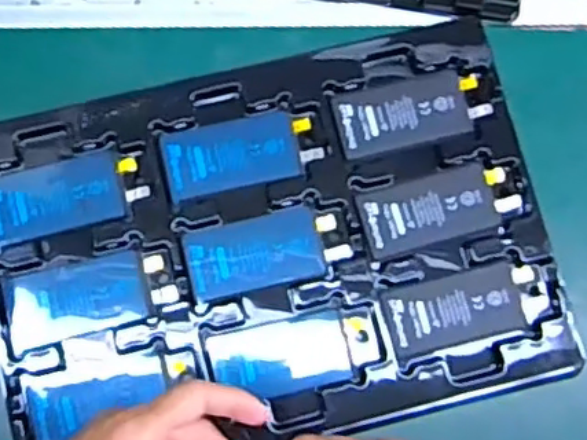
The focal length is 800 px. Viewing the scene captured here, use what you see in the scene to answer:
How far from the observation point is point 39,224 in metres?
0.47

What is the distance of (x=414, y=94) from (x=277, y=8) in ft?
0.35

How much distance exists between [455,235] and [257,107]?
0.471 feet

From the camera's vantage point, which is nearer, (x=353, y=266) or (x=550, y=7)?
(x=353, y=266)

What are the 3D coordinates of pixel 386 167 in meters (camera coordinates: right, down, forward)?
(0.057, -0.032, 0.499)

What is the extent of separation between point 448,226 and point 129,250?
0.19 m

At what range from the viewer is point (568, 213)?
535 millimetres

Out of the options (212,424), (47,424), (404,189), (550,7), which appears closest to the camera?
(212,424)

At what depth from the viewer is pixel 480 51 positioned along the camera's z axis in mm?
513

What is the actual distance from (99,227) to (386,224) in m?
0.17

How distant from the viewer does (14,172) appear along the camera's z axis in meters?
0.47

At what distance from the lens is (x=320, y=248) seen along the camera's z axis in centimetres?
48.8

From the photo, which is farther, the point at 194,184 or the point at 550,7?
the point at 550,7

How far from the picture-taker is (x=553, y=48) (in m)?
0.55

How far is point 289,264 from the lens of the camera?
485 millimetres

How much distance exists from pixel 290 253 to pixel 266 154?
0.06m

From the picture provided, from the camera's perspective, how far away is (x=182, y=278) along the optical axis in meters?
0.48

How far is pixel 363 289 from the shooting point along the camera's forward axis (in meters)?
0.48

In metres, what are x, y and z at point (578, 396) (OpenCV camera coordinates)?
(0.183, 0.114, 0.526)

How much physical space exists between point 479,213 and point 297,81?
0.14 m

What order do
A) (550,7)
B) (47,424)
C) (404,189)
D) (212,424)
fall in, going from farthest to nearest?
(550,7), (404,189), (47,424), (212,424)

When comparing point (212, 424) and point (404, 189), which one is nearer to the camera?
point (212, 424)

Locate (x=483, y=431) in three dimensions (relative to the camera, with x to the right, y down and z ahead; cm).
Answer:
(11.8, 13.1, 50.5)
